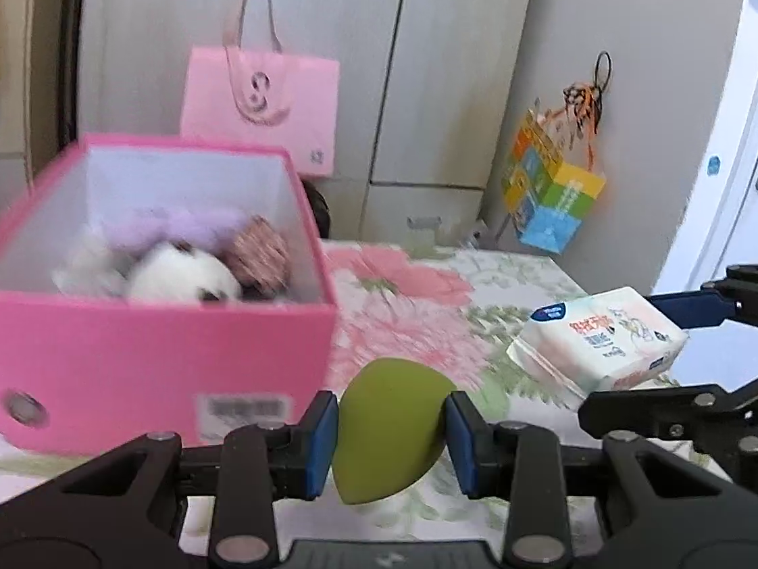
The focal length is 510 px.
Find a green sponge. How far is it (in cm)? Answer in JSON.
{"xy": [390, 442], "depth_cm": 15.0}
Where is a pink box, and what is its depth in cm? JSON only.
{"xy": [67, 376], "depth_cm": 21.4}
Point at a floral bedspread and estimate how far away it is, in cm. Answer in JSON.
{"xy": [442, 309], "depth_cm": 48.2}
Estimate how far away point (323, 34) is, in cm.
101.3
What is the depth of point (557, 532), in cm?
6.3
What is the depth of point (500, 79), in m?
1.219
